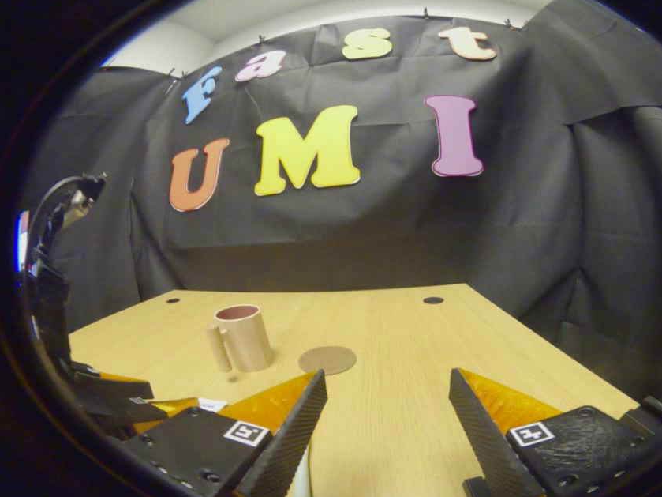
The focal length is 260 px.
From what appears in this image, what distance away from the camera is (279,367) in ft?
1.086

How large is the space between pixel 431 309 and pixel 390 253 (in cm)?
24.9

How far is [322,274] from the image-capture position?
76.6 cm

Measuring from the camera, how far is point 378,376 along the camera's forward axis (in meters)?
0.283

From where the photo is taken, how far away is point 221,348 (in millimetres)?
276

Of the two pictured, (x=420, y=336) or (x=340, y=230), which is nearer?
(x=420, y=336)

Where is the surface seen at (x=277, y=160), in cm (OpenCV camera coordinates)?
(-19.1, -32.6, 79.2)

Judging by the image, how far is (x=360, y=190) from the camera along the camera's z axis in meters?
0.705

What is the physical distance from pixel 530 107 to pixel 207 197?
120.7 cm

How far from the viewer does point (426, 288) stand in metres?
0.662

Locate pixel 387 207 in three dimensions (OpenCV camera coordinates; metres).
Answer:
(0.152, -0.131, 0.686)

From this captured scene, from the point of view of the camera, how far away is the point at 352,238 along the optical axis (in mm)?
725

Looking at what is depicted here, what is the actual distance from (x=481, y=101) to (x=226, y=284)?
1.100m

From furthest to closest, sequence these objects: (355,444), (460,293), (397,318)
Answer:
(460,293), (397,318), (355,444)

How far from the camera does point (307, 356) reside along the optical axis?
360 millimetres

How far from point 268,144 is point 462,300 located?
0.815m

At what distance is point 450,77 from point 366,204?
1.980ft

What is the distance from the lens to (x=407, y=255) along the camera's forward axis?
69.4 centimetres

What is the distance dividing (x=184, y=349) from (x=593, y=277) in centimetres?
105.3

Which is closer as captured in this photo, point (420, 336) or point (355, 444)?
point (355, 444)

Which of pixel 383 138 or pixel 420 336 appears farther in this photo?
pixel 383 138

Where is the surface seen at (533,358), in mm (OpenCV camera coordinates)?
(260, 168, 227)

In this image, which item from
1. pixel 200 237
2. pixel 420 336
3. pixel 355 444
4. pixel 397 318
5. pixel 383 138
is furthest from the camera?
pixel 200 237
